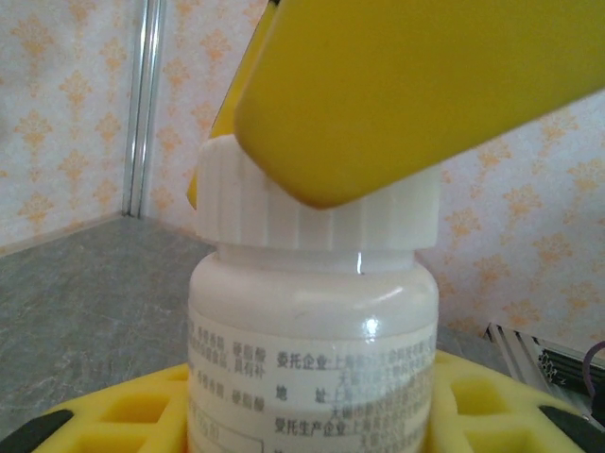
The bottle seen at (311, 359) sits 2 in from the camera.
The estimated depth of the point at (52, 330) from the camera is 16 in.
The depth of the point at (562, 303) is 24 in.
Seen from the camera, the point at (556, 253) lies at a depth of 23 in.
From where the picture was taken, the point at (36, 123) is about 21 in away.
The estimated depth of the point at (218, 30) from the camera is 26 in.
From the lens, the point at (500, 247) is about 24 in away.
